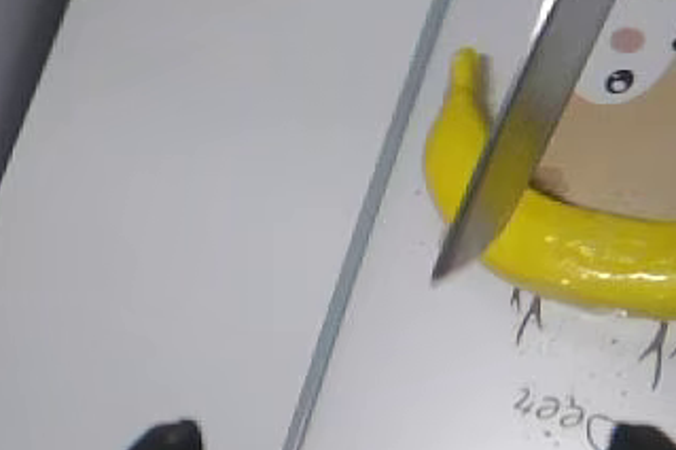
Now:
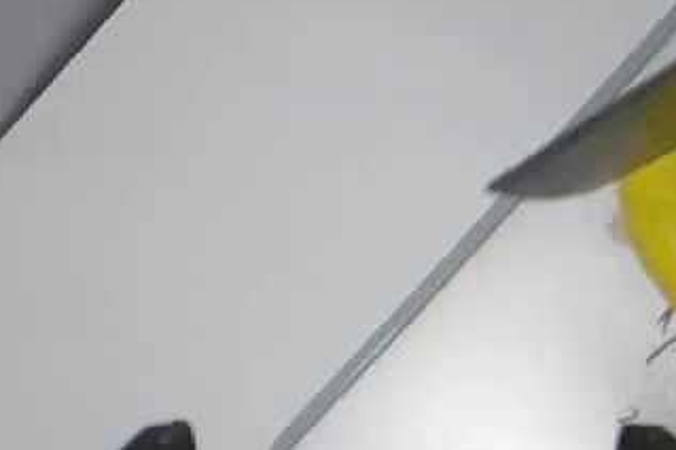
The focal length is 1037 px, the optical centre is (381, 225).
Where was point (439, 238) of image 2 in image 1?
[310, 323]
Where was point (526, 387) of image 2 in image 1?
[431, 414]
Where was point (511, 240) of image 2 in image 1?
[367, 295]
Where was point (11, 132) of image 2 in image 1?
out of view
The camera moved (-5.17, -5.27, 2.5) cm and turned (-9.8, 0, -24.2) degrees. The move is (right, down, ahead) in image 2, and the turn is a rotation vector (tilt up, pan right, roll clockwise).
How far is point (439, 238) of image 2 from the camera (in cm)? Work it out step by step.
In image 1: (310, 323)
Lens distortion: small
Without the rotation = (310, 323) rotated by (9.8, 0, 24.2) degrees = (313, 113)
Shift in x = 313 - 439 = -126 px
Pixels from centre = 313 - 381 = -68 px
Depth = (focal length * move right - pixels from centre * move ahead) / shift = (1037 * (-5.17) - (-68) * 2.5) / (-126) = (-5361.29 - (-170)) / (-126) = -5191.29 / (-126) = 41.2 cm
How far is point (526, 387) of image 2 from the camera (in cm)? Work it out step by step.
In image 1: (431, 414)
Lens distortion: small
Without the rotation = (431, 414) rotated by (9.8, 0, 24.2) degrees = (386, 243)
Shift in y = 243 - 387 = -144 px
Pixels from centre = 243 - 225 = 18 px
Depth = (focal length * move down - pixels from centre * move ahead) / shift = (1037 * (-5.27) - 18 * 2.5) / (-144) = (-5464.99 - 45) / (-144) = -5509.99 / (-144) = 38.3 cm
